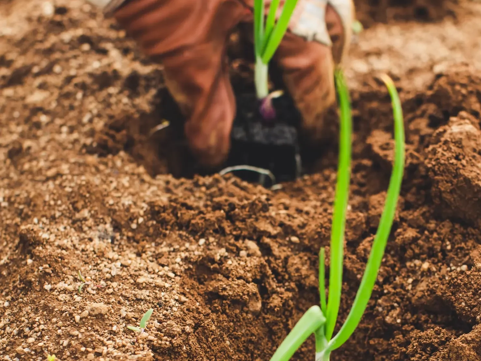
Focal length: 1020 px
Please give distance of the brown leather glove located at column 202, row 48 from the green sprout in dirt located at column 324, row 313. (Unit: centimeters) ~16 cm
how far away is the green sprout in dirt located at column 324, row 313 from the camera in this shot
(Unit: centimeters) 37 cm, roughly.
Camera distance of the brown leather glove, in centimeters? The depth is 47 cm.
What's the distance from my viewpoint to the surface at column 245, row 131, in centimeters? Depth: 50 cm.
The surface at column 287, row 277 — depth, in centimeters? Somewhere near 45 cm.
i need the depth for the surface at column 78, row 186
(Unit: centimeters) It's about 46 cm away.
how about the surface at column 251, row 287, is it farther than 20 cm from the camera Yep
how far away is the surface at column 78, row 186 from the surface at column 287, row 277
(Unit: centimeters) roughly 11 cm
